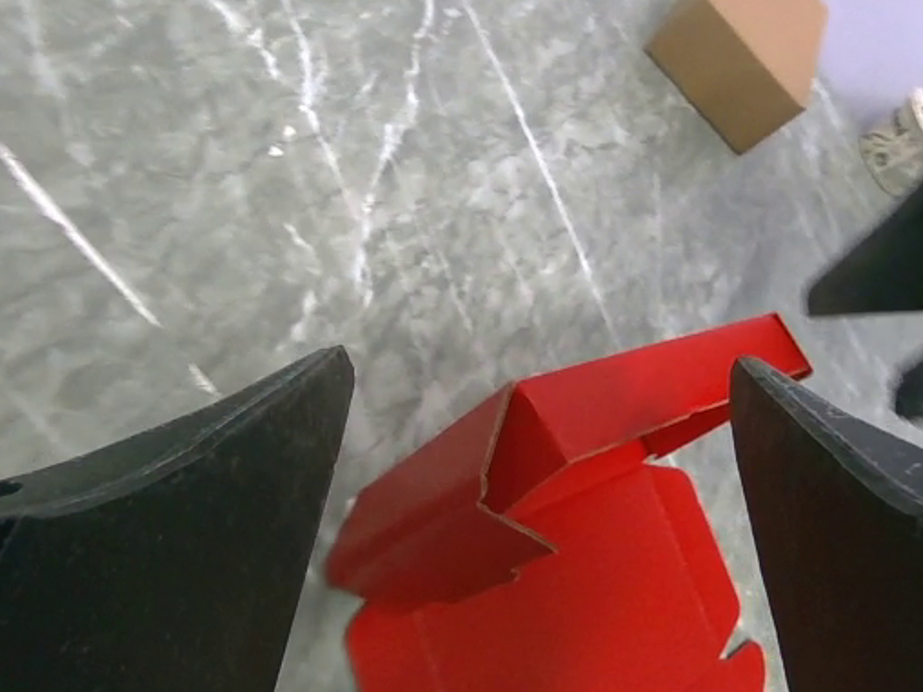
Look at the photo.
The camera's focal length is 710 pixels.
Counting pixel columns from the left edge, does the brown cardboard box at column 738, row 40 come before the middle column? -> No
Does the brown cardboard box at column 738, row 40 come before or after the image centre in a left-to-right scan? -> After
